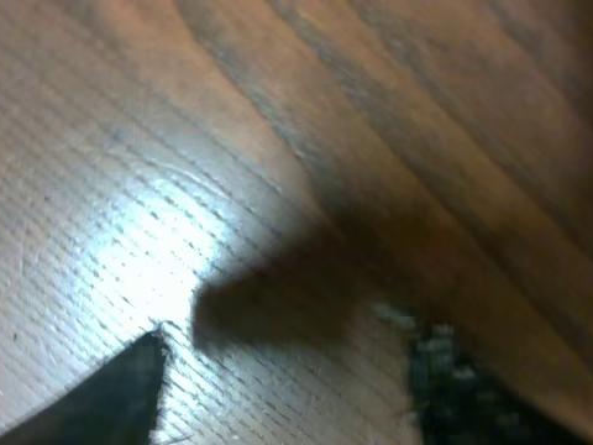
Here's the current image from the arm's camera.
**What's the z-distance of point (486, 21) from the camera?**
0.083 meters

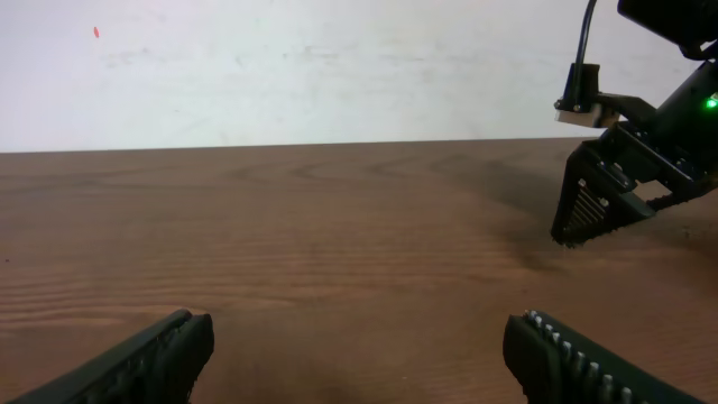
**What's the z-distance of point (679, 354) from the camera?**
0.293 meters

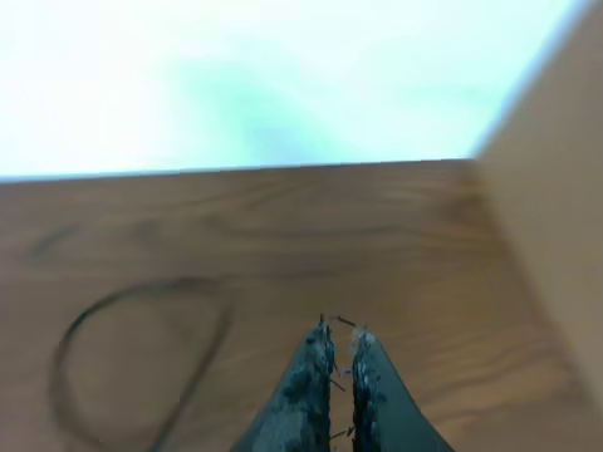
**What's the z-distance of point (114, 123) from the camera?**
0.393 meters

